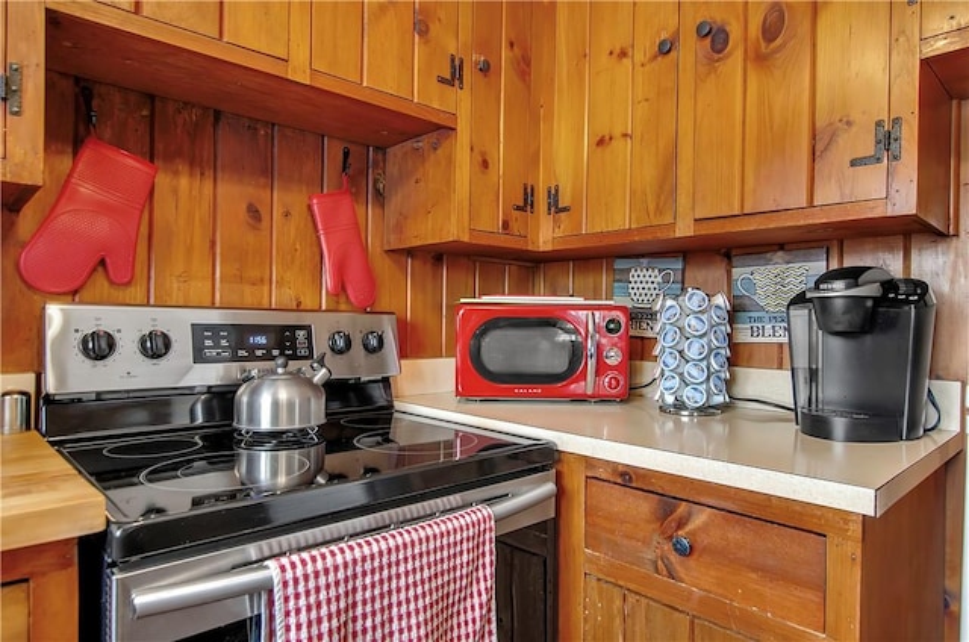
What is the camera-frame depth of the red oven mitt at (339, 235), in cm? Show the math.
Edges: (326, 192), (356, 308)
Actual span parallel to the image plane ≈ 30.9 cm
Apparent span = sqrt((356 - 326)^2 + (308 - 192)^2) = 120 px
Focal length ≈ 600 px
Depth = focal length * actual span / apparent span = 600 * 30.9 / 120 = 154.5 cm
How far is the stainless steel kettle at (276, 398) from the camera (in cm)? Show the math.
Edges: (234, 397), (325, 397)
Actual span parallel to the image plane ≈ 15.6 cm
Apparent span = 325 - 234 = 91 px
Depth = focal length * actual span / apparent span = 600 * 15.6 / 91 = 102.9 cm
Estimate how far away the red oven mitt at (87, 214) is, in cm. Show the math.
Edges: (122, 149), (54, 294)
Actual span parallel to the image plane ≈ 31.2 cm
Apparent span = sqrt((122 - 54)^2 + (294 - 149)^2) = 160 px
Depth = focal length * actual span / apparent span = 600 * 31.2 / 160 = 117.0 cm
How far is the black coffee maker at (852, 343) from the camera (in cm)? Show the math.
Edges: (861, 266), (861, 441)
Actual span parallel to the image plane ≈ 31.9 cm
Apparent span = 441 - 266 = 175 px
Depth = focal length * actual span / apparent span = 600 * 31.9 / 175 = 109.4 cm
